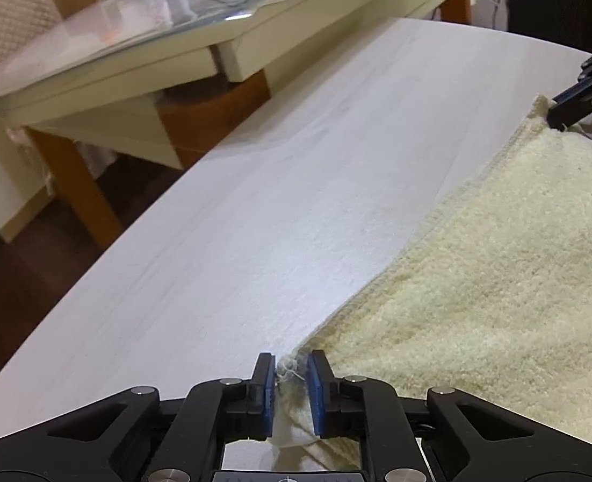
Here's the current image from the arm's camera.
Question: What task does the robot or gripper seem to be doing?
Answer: Spreading or folding a towel

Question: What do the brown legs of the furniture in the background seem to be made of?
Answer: They seem to be made of wood.

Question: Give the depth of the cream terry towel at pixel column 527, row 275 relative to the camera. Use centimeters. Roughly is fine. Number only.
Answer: 17

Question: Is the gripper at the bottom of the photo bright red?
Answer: No, the gripper is black.

